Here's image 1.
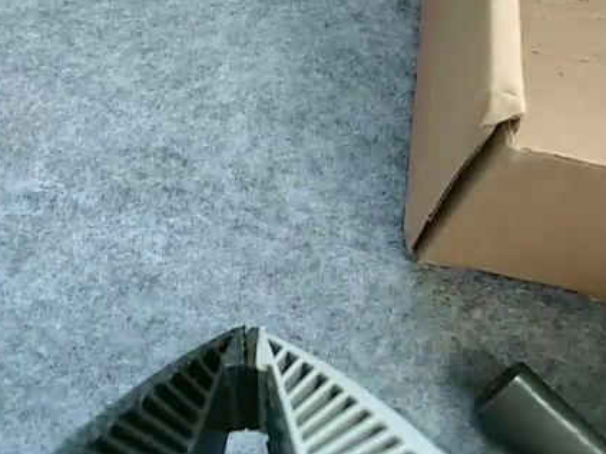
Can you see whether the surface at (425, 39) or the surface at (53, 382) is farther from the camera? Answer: The surface at (425, 39)
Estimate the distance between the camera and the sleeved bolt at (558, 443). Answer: 15.0 cm
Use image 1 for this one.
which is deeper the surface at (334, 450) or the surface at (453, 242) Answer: The surface at (453, 242)
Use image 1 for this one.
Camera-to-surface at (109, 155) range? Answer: 18.5 cm
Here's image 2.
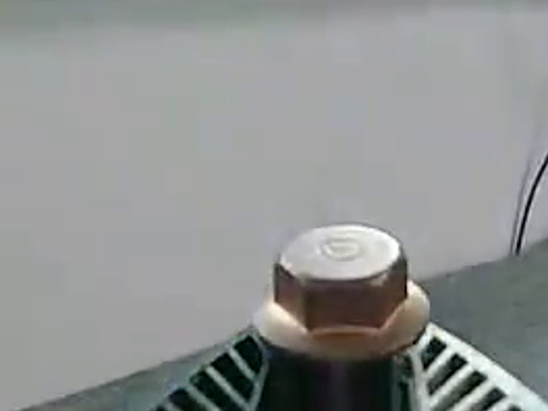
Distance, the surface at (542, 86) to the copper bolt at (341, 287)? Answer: 63.2 cm
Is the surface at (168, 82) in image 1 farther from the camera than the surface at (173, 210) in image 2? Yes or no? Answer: No
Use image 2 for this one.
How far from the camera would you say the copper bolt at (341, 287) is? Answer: 11.3 cm
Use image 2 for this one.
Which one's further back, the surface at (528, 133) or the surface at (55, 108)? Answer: The surface at (528, 133)
